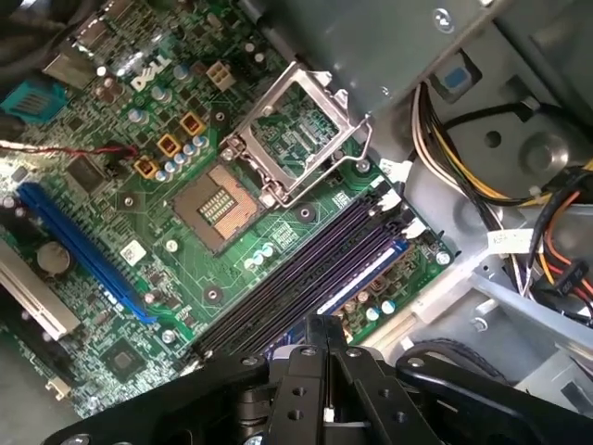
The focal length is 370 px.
Could a parallel gripper set to 8.9 centimetres close around the square socket located at x=228, y=198?
Yes

i need the depth for the ram located at x=357, y=279
~19.5 centimetres

Estimate the true distance between the ram located at x=357, y=279 and the square socket located at x=228, y=198.
~8.7 centimetres

